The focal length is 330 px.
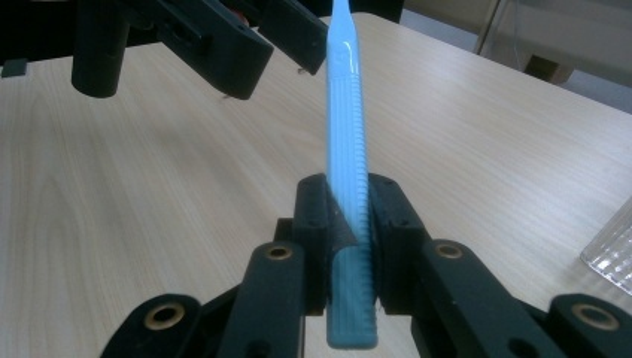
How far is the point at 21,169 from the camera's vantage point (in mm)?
242

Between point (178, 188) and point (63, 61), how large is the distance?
0.284 m

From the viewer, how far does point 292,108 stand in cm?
33.0

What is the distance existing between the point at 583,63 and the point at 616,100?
2.003 ft

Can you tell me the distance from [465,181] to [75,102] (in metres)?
0.370

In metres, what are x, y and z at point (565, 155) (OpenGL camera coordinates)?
(0.228, 0.021, -0.293)

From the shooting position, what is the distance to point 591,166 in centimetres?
28.4

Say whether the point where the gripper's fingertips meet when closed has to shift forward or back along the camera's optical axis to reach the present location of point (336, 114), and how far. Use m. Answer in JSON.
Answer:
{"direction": "back", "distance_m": 0.023}

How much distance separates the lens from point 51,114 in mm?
299

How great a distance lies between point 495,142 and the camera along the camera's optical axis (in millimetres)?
303

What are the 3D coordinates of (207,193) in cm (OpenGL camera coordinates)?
(-7.8, -1.0, -23.4)

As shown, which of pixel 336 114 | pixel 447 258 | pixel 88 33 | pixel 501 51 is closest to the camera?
pixel 447 258

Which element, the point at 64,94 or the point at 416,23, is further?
the point at 416,23

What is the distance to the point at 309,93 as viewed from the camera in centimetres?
35.5

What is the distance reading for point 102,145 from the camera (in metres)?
0.268

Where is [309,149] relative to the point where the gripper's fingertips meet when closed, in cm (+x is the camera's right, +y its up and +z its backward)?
(-1.4, 3.1, -16.6)

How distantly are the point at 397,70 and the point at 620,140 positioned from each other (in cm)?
24.0

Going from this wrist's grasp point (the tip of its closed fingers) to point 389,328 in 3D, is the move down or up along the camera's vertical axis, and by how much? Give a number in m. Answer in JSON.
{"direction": "down", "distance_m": 0.072}

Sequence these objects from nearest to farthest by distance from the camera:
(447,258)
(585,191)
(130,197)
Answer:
(447,258), (130,197), (585,191)

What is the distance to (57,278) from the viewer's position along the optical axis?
0.587 ft

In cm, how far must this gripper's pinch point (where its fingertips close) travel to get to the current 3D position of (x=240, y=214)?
12.5

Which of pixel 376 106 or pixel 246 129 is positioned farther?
pixel 376 106

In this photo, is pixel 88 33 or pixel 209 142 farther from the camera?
pixel 209 142

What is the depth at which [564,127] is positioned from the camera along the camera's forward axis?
330mm

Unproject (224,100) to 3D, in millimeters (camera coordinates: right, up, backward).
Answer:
(-94, 80, -333)

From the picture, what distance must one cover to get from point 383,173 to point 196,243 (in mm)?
149

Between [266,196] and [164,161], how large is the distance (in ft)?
0.298
